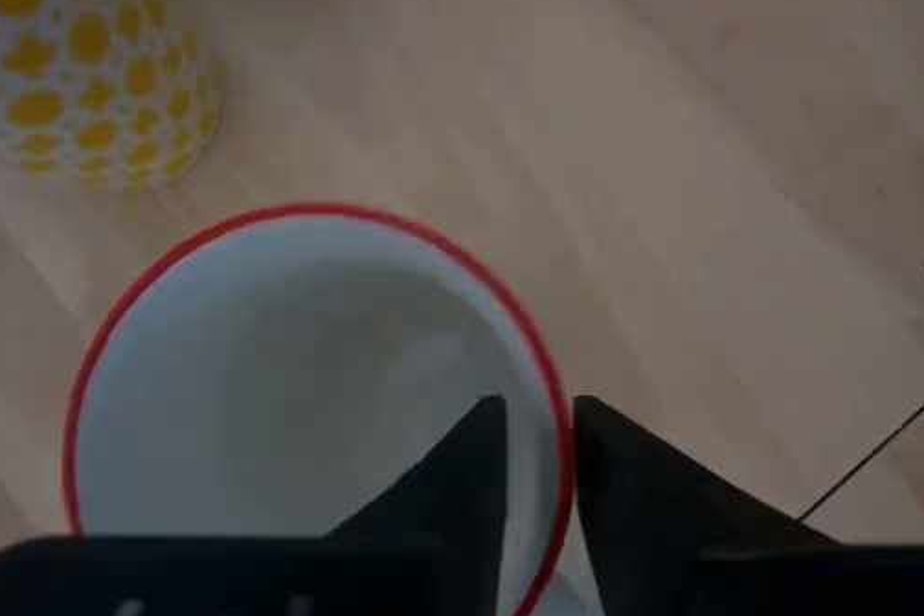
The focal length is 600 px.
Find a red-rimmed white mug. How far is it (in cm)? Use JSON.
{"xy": [316, 333], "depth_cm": 13.6}
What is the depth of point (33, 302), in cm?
25.2
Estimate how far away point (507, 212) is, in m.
0.199
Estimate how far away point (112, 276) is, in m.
0.250
